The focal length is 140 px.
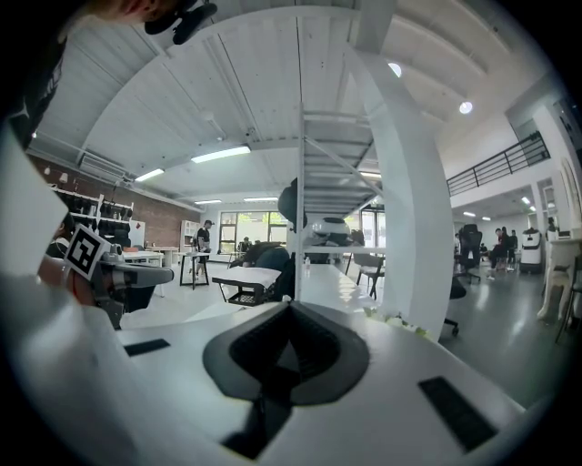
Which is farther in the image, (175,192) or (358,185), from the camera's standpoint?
(175,192)

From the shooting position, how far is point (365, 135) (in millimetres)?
855

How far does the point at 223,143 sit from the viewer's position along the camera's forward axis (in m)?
2.212

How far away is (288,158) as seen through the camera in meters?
2.871

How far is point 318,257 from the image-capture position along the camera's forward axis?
9.222 ft

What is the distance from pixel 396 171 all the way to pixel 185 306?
2.867 metres

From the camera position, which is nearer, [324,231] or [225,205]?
[324,231]

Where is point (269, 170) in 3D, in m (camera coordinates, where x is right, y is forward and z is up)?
(-0.617, 3.395, 1.684)

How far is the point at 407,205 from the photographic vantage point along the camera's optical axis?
0.444 meters

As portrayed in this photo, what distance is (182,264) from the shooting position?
2.506 m

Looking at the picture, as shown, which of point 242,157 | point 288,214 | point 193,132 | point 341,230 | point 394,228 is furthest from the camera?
point 242,157

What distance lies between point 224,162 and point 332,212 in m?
2.865

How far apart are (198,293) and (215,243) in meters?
2.737

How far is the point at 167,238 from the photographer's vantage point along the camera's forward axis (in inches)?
150.55

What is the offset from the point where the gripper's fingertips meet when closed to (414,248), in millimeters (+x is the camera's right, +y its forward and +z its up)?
(454, 301, 3)

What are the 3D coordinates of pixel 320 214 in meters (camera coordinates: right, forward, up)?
(0.361, 1.764, 0.264)

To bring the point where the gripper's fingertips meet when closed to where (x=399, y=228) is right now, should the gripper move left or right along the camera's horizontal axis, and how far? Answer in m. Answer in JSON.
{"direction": "right", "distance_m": 0.462}

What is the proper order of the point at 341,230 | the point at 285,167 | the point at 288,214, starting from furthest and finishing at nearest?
the point at 285,167 > the point at 341,230 > the point at 288,214

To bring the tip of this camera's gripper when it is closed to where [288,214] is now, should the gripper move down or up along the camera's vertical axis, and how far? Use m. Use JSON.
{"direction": "up", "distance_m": 0.163}

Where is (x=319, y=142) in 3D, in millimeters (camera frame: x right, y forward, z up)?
(220, 997, 760)

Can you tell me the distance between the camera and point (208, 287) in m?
2.696

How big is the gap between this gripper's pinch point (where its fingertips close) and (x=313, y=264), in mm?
2694

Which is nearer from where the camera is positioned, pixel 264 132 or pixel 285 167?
pixel 264 132

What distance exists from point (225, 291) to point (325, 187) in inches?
109.97

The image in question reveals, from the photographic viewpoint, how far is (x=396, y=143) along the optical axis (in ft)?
1.497

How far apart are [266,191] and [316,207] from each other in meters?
3.134

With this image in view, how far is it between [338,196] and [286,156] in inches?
88.02
